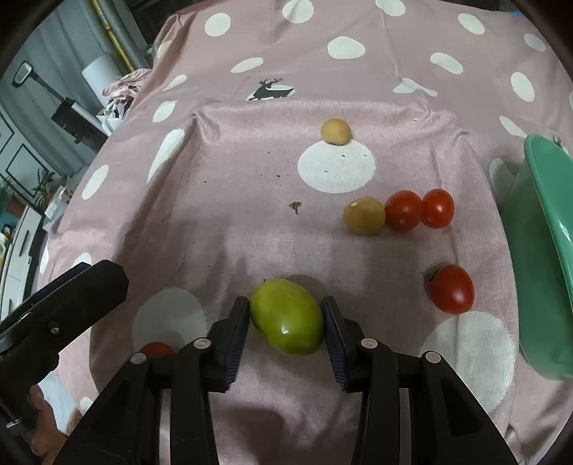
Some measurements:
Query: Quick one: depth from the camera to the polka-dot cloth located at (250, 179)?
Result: Roughly 188 mm
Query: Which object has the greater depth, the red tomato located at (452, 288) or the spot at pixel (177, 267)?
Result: The spot at pixel (177, 267)
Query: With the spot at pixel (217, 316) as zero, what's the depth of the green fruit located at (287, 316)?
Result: Roughly -38 mm
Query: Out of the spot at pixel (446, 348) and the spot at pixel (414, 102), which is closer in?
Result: The spot at pixel (446, 348)
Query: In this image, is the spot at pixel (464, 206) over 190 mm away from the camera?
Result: No
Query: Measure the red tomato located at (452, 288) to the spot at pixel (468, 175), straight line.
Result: Roughly 96 mm
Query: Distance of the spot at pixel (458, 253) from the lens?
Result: Roughly 115 mm
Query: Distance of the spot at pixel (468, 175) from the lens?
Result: Roughly 122 mm
